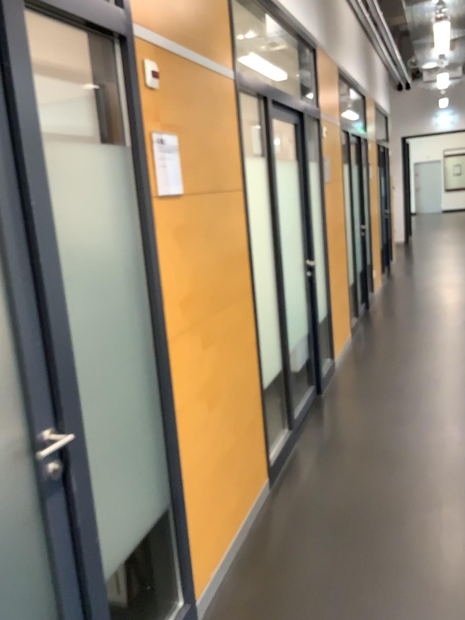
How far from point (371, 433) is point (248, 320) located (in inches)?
55.7

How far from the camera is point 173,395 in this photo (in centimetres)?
221

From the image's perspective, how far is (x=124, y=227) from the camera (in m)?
1.96

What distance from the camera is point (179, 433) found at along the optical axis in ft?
7.44

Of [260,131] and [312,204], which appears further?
[312,204]

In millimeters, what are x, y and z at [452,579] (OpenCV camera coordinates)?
(864, 1057, 2491)

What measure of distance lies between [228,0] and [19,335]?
2.28 m

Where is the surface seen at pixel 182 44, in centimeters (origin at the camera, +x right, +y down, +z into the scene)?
(-19, -101, 238)

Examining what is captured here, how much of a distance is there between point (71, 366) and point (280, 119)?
2.64m

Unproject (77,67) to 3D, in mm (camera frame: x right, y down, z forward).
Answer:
(-600, -938, 2416)

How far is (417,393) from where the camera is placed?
4.56 metres

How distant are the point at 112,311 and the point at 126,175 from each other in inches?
17.7

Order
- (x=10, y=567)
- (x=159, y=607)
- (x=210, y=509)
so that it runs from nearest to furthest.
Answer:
1. (x=10, y=567)
2. (x=159, y=607)
3. (x=210, y=509)

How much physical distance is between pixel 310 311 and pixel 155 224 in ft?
8.51

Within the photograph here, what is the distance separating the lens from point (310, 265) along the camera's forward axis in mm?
4490

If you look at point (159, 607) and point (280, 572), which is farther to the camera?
point (280, 572)

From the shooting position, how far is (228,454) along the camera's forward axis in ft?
9.03

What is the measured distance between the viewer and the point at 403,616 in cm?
230

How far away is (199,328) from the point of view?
2.48 metres

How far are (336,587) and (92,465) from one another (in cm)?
129

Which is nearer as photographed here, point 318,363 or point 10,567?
point 10,567

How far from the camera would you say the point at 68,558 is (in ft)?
5.22

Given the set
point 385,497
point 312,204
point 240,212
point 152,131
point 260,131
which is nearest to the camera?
point 152,131
